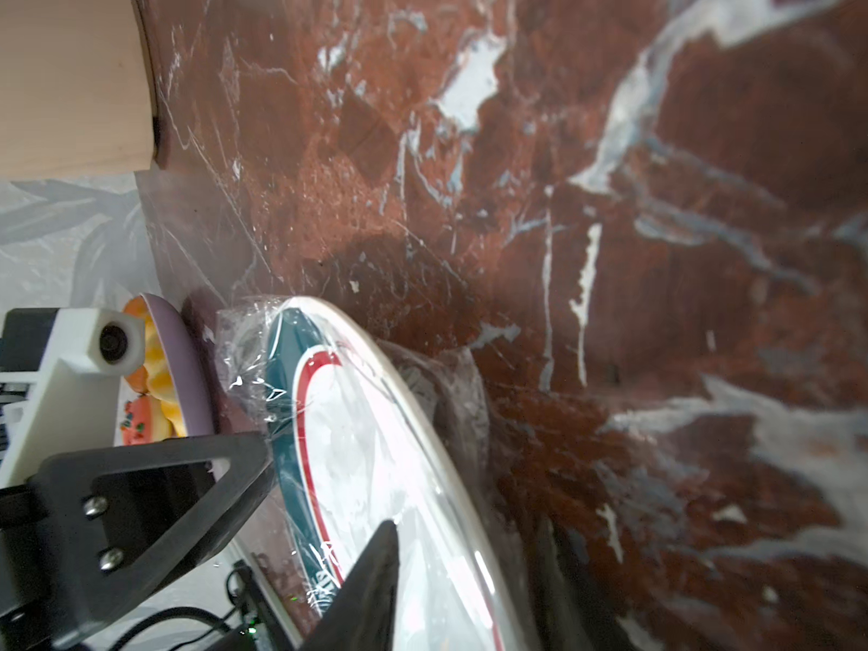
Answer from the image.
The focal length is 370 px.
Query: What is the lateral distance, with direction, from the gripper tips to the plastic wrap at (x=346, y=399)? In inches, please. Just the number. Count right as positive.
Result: -1.8
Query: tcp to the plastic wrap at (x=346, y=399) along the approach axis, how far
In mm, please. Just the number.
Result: 48
